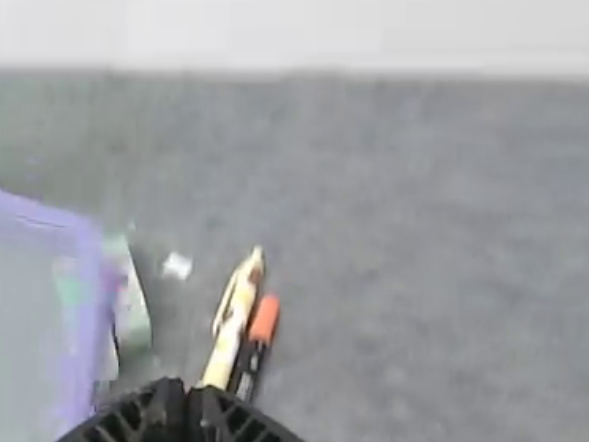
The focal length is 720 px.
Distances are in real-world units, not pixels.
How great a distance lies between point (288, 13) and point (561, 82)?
179 millimetres

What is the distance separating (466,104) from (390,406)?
0.228 metres

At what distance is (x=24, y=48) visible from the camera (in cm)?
47.4

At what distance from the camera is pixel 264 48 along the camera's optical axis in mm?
480

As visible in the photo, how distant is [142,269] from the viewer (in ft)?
1.158

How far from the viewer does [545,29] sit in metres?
0.502

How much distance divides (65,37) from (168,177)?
0.480 ft

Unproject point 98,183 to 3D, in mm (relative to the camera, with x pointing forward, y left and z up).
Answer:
(391, 108, 21)

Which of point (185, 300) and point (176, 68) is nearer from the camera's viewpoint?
point (185, 300)

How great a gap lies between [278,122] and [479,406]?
0.687ft

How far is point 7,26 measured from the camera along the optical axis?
0.464 m

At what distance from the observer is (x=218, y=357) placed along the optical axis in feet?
1.006

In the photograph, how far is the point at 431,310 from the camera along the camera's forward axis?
34.2 cm

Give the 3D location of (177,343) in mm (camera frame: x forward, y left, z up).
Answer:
(321, 53, -56)

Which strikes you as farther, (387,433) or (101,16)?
(101,16)

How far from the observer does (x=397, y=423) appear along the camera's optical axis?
29.6 cm

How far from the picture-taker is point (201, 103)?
0.447 meters

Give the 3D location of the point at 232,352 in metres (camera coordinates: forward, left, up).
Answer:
(0.310, 0.027, -0.058)

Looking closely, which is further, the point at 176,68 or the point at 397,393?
the point at 176,68

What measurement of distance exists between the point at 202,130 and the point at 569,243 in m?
0.209

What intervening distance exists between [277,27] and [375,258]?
19.0cm
